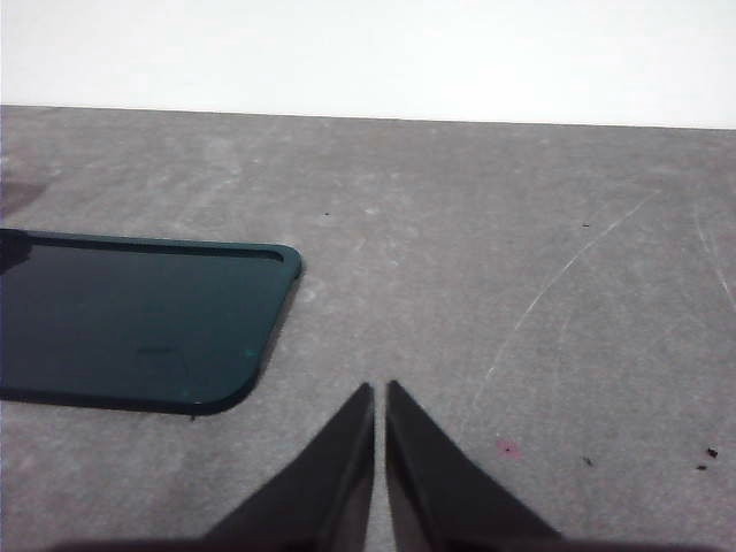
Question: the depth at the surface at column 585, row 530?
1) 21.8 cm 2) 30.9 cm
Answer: 1) 21.8 cm

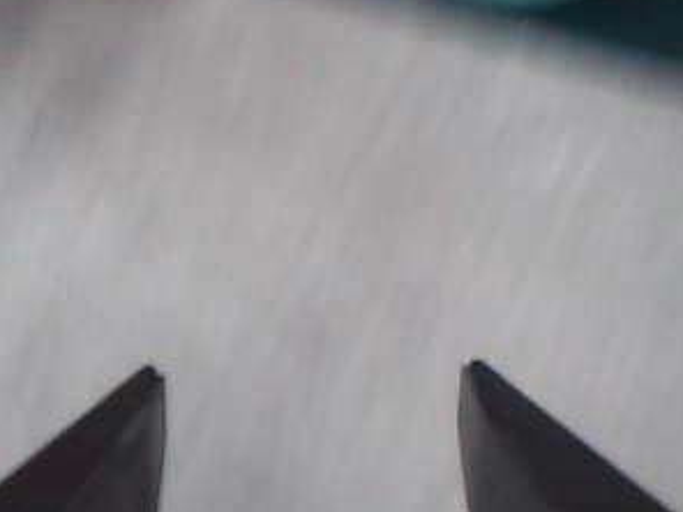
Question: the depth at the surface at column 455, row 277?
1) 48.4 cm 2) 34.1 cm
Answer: 2) 34.1 cm

